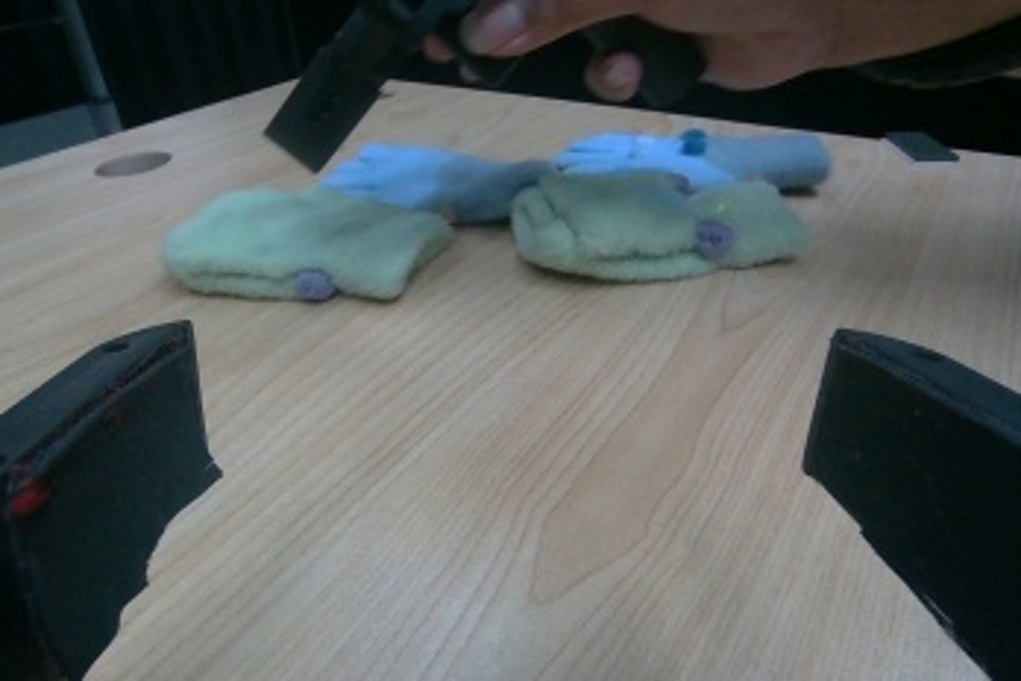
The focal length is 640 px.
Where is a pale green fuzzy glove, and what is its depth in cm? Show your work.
Position in the image: (274, 245)
Opposite edges: (165, 245), (444, 245)
Span in the image = 444 − 165 = 279 px
Physical span ≈ 11.6 cm
Distance from the camera = focal length × physical span / span in the image = 640 × 11.6 / 279 = 26.6 cm
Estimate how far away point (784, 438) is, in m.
0.18
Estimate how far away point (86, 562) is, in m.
0.07
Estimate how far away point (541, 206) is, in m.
0.26
